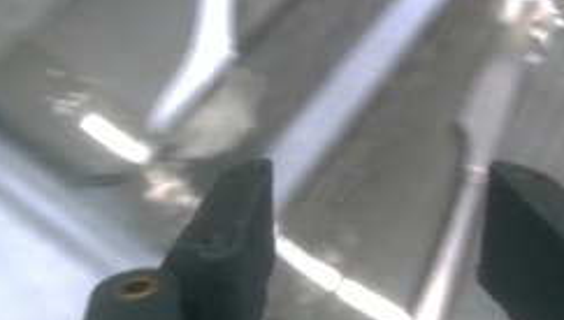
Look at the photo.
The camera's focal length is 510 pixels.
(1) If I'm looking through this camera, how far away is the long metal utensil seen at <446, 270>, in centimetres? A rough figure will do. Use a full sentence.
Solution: The distance from the camera to the long metal utensil seen at <446, 270> is 21 centimetres.
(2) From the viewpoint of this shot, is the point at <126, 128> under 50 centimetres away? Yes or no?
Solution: yes
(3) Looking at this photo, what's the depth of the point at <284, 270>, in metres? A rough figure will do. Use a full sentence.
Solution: The camera is separated from the point at <284, 270> by 0.21 metres.
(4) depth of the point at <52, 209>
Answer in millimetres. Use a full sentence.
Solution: The distance from the camera to the point at <52, 209> is 234 millimetres.
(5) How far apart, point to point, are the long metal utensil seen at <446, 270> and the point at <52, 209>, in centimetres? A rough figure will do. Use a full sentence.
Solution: The straight-line distance between the long metal utensil seen at <446, 270> and the point at <52, 209> is 17 centimetres.
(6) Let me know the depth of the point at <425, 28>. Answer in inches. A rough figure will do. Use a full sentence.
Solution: The camera is separated from the point at <425, 28> by 11 inches.
